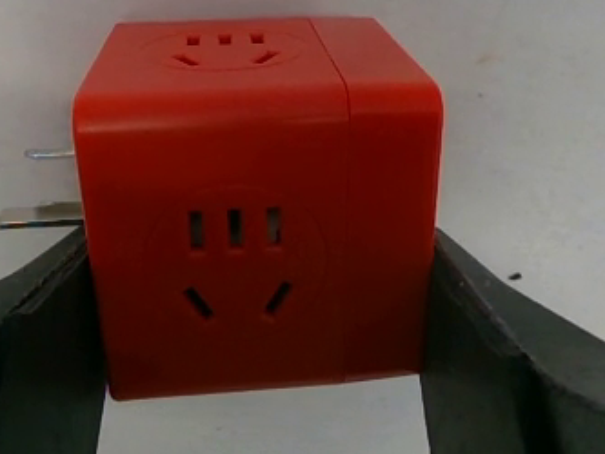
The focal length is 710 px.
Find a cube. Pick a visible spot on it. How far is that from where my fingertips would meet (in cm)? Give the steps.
Where the fingertips would meet: pixel (272, 238), depth ~ 14.9 cm
Cube: pixel (258, 204), depth ~ 11.1 cm
Ahead = object depth - fingertip depth = 11.1 - 14.9 = -3.8 cm
Right of the fingertips ~ -0.1 cm
Down from the fingertips ~ -1.0 cm
Total distance = sqrt(ahead**2 + right**2 + down**2) = sqrt((-3.8)**2 + (-0.1)**2 + (-1.0)**2) = 3.9 cm
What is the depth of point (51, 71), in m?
0.158
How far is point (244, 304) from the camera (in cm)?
11.8
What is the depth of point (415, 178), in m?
0.115
